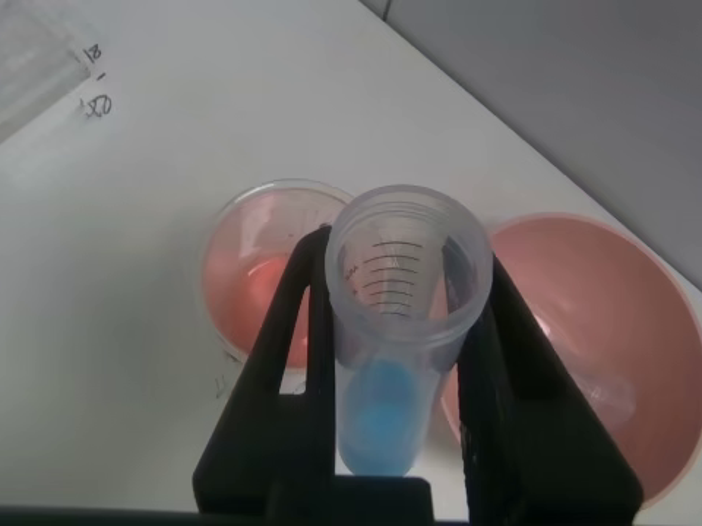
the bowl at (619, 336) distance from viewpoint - 27.7 centimeters
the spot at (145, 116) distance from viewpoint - 30.4 centimeters
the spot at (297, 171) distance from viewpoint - 31.1 centimeters
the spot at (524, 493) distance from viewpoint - 6.3 centimeters
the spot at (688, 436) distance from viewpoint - 23.4 centimeters
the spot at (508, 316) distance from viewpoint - 9.3 centimeters
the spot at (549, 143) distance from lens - 33.7 centimeters
